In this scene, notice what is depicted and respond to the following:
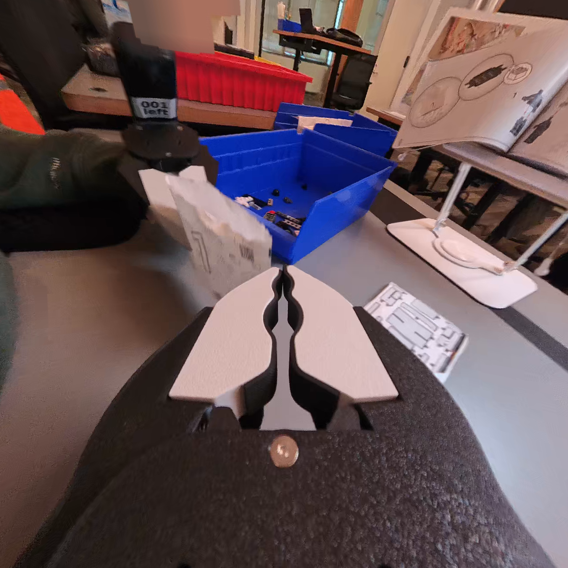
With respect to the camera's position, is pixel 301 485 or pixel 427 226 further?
pixel 427 226

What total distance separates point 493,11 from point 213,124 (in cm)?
60.8

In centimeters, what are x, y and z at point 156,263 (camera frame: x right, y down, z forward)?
(-15.7, -2.6, 29.3)

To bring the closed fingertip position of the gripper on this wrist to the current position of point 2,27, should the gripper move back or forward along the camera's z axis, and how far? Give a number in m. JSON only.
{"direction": "forward", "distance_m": 0.525}

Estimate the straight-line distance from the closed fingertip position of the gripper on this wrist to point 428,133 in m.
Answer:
0.36

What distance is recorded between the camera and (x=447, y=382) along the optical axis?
0.803 ft

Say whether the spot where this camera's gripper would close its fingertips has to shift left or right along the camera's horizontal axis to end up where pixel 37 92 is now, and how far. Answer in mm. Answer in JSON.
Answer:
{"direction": "left", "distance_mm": 755}

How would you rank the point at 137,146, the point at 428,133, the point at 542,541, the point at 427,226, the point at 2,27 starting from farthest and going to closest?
the point at 2,27 > the point at 427,226 > the point at 428,133 > the point at 137,146 > the point at 542,541

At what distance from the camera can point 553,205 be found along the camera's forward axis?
172.0 cm

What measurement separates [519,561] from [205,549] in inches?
2.01

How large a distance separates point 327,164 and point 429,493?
1.802ft

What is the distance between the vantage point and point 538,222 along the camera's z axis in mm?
1865

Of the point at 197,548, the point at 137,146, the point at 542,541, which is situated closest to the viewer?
the point at 197,548

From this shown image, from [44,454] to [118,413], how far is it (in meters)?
0.17

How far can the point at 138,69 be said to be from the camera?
0.19 meters

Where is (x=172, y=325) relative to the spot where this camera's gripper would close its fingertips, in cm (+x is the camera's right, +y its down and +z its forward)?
(-11.1, 4.9, 9.3)

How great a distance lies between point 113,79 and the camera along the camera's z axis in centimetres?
70.1

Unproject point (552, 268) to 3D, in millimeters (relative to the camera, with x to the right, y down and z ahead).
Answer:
(1907, -112, 1693)

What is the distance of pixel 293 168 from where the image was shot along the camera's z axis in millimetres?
532

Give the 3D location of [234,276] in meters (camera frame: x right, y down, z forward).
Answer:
(-0.038, -0.006, 0.181)

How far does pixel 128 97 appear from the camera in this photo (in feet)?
0.73

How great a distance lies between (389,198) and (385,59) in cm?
559.6

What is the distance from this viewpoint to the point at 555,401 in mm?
250

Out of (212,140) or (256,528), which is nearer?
(256,528)

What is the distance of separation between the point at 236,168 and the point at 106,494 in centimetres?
44.0

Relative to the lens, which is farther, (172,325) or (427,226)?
(427,226)

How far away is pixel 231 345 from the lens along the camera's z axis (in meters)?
0.08
